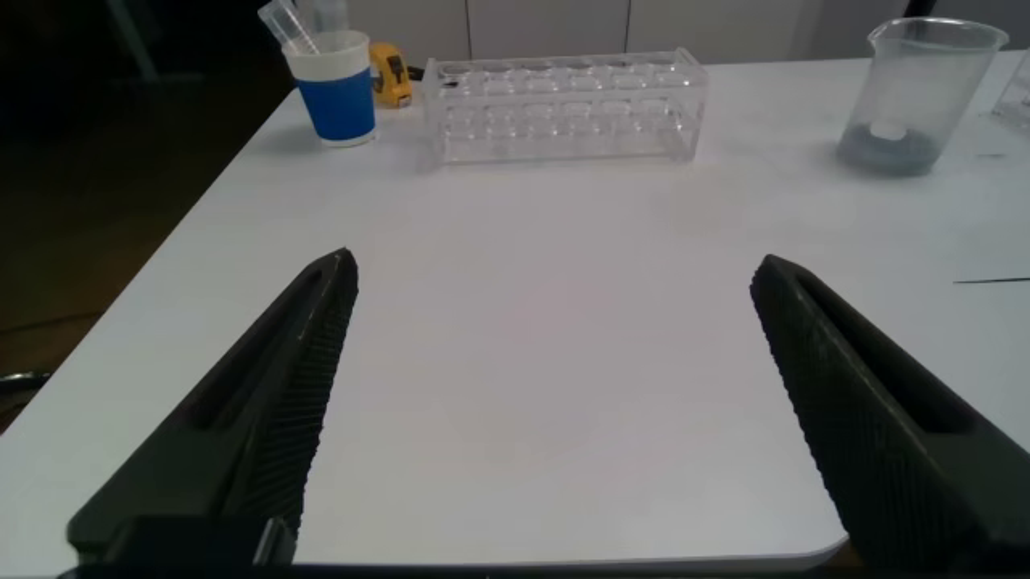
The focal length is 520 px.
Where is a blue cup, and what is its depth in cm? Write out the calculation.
Pixel: (330, 73)
Edges: (304, 101), (370, 80)
Apparent size = √((370 − 304)² + (101 − 80)²) = 69 px
True size ≈ 6.4 cm
Depth = focal length × true size ÷ apparent size = 520 × 6.4 ÷ 69 = 48.2 cm
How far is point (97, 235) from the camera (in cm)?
176.1
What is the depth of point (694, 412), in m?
0.265
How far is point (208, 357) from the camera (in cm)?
30.9
